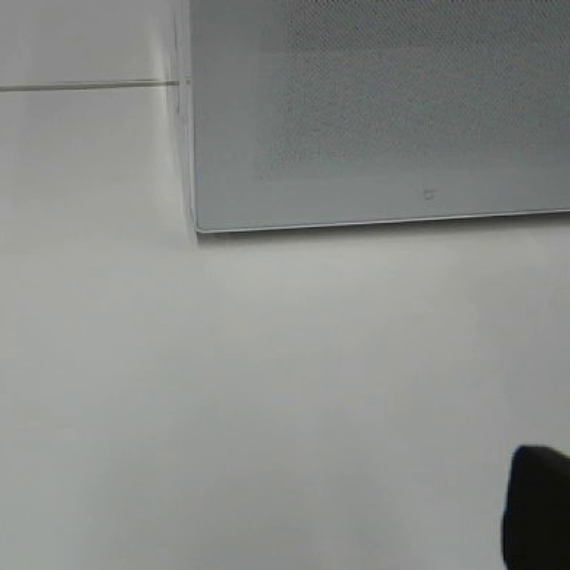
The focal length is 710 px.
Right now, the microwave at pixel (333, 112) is 13.9 inches from the gripper tips.
